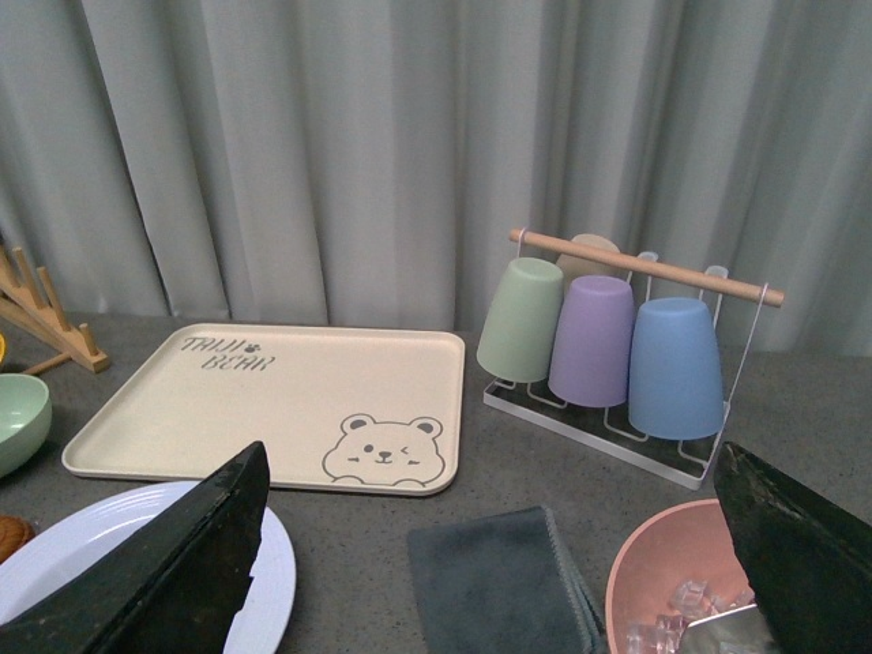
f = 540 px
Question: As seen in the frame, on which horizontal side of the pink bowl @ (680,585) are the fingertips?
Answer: left

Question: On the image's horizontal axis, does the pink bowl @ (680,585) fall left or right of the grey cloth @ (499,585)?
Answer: right

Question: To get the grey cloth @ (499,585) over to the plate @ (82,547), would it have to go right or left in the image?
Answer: left

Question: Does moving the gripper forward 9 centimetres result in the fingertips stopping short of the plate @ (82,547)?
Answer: yes

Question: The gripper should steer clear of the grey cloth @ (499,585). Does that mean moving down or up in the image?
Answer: up

